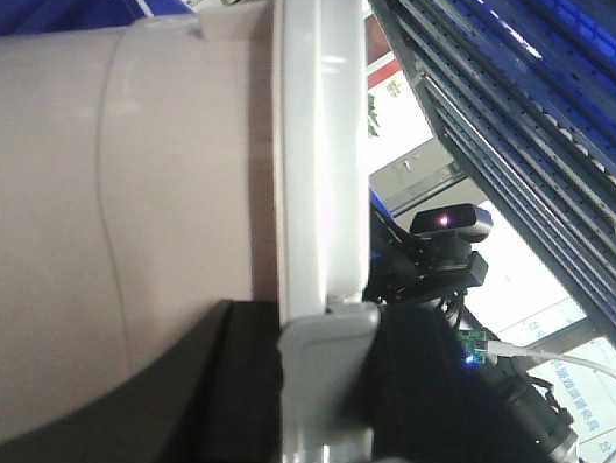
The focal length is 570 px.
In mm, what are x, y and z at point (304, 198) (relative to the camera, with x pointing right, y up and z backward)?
(-1, 5, -94)

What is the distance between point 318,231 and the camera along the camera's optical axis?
0.094m

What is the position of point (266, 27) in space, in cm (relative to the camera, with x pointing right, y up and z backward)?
(-0.8, 4.0, -11.3)

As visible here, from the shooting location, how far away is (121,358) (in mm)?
117

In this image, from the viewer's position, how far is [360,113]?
3.93 inches

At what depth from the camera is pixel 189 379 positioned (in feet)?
0.268

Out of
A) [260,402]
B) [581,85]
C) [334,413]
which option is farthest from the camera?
[581,85]

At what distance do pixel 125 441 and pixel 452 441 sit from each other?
0.131 feet

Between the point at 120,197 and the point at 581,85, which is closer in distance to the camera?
the point at 120,197

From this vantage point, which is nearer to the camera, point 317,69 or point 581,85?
point 317,69

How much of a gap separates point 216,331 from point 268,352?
1.0 centimetres

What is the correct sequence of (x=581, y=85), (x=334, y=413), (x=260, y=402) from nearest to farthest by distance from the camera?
(x=260, y=402)
(x=334, y=413)
(x=581, y=85)

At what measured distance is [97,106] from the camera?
111 millimetres

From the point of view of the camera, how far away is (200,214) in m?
0.109

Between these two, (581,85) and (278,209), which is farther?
(581,85)

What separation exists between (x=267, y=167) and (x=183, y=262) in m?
0.024

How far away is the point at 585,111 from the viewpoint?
0.695 m

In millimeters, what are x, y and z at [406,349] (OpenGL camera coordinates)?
(16, -19, -93)

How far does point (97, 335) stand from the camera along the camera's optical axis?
115 millimetres

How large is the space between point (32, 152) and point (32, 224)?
14mm

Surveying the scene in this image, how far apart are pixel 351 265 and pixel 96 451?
0.169 feet

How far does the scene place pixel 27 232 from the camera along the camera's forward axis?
0.112 meters

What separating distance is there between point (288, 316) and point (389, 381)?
21mm
